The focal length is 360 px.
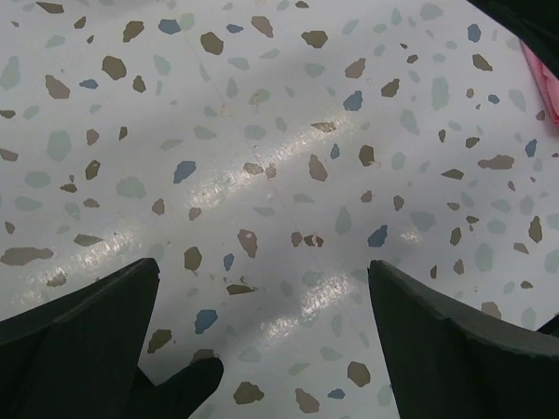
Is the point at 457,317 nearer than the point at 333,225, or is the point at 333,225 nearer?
the point at 457,317

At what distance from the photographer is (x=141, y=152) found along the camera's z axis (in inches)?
9.87

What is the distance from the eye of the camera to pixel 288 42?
0.889 ft

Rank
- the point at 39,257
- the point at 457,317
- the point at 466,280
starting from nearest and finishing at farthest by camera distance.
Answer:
1. the point at 457,317
2. the point at 39,257
3. the point at 466,280

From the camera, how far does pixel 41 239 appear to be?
238mm

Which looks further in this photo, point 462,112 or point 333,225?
point 462,112

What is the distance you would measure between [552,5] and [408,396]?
108 mm

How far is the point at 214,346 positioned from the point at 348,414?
4.10 inches

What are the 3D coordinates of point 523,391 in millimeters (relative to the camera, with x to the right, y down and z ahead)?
(38, 29, 56)

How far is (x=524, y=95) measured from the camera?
290 mm

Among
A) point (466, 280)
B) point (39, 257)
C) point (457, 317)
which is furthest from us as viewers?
point (466, 280)

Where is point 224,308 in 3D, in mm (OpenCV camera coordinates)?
(-38, 67, 247)

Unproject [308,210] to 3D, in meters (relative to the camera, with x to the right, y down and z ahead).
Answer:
(0.021, 0.001, 0.260)

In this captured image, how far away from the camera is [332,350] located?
25.2 centimetres

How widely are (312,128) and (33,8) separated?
0.213 metres

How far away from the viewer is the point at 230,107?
261 millimetres

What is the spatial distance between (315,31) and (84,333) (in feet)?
0.852

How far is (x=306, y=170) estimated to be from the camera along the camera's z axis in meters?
0.263

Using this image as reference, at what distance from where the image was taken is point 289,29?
272 millimetres

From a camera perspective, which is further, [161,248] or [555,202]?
[555,202]

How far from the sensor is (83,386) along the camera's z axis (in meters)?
0.091

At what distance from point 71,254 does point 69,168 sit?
58mm

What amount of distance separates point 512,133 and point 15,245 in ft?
1.219
